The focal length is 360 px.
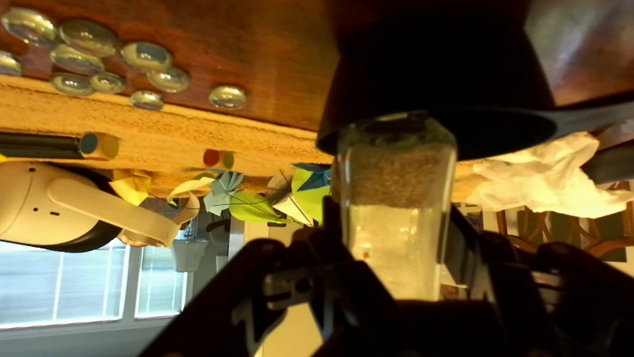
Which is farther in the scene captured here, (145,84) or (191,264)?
(191,264)

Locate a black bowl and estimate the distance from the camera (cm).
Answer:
[436,75], 11.6 cm

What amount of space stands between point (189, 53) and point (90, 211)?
1.066ft

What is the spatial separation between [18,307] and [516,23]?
5.368 meters

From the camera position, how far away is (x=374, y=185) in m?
0.137

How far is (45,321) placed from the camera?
13.663 ft

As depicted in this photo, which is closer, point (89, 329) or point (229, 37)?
point (229, 37)

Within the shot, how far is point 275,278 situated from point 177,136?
0.629 ft

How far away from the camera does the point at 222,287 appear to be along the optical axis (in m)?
0.098

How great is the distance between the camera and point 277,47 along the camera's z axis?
0.159 metres

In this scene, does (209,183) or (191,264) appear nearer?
(209,183)

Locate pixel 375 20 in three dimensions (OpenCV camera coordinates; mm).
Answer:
(21, -60, 137)

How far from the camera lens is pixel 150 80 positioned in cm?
18.6

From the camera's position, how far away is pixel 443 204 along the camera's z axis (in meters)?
0.137

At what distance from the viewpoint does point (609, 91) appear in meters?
0.197

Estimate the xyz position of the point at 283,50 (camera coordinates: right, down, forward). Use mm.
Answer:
(-16, -58, 161)

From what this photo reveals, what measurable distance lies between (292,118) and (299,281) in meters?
0.153

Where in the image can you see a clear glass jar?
(396, 176)

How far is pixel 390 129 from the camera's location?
13.9 centimetres

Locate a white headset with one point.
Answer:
[49,203]
